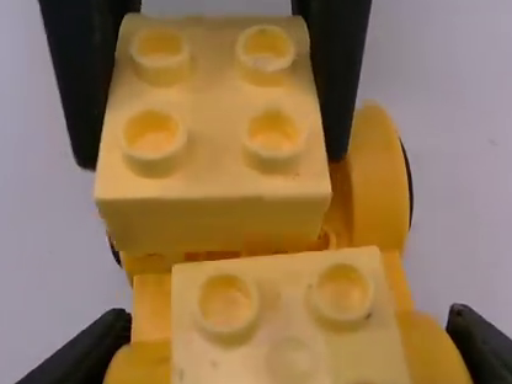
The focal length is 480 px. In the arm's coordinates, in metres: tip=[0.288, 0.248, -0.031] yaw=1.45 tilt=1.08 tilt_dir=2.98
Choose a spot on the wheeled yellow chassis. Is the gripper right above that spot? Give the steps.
Wheeled yellow chassis: pixel (440, 380)
Spot straight below the gripper: (288, 335)
Gap right in the image ≈ 0.020 m
Gap up in the image ≈ -0.013 m
Image right, in the arm's axes = (cos(yaw), sin(yaw)) = (cos(1.45), sin(1.45)) = (0.121, 0.993)
Image up, in the arm's axes = (-sin(yaw), cos(yaw)) = (-0.993, 0.121)
Move = gap right * image right + gap up * image up = 0.020 * (0.121, 0.993) + (-0.013) * (-0.993, 0.121) = (0.015, 0.018) m
New position = tip + move = (0.288, 0.248) + (0.015, 0.018) = (0.303, 0.266) m
Length of the move = sqrt(0.015^2 + 0.018^2) = 0.023 m
Lined up (within 0.02 m)? 0.023 >= 0.02, so no
